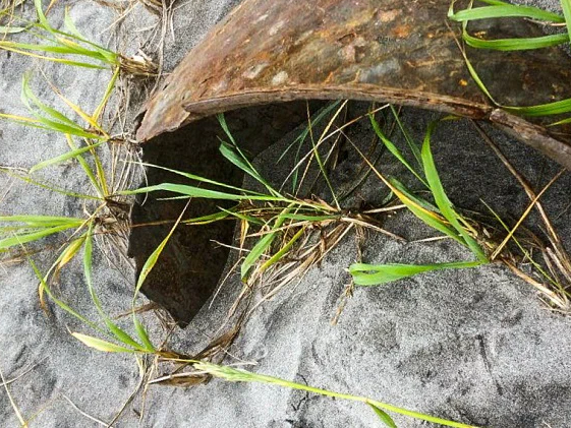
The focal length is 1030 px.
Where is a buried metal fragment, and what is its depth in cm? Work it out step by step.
Location: (333, 63)
Edges: (146, 161), (536, 26)
Size in pixels = √((536 - 146)² + (161 - 26)²) = 413 px
Actual size ≈ 26.2 cm
Distance from the camera = focal length · actual size / size in pixels = 1030 · 26.2 / 413 = 65.3 cm
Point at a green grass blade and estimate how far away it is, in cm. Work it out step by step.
Location: (444, 196)
Edges: (426, 129), (481, 261)
Size in pixels = √((481 - 426)² + (261 - 129)²) = 143 px
Actual size ≈ 9.1 cm
Distance from the camera = focal length · actual size / size in pixels = 1030 · 9.1 / 143 = 65.5 cm
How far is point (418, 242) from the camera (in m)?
0.73
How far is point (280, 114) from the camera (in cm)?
81.7
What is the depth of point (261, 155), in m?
0.84
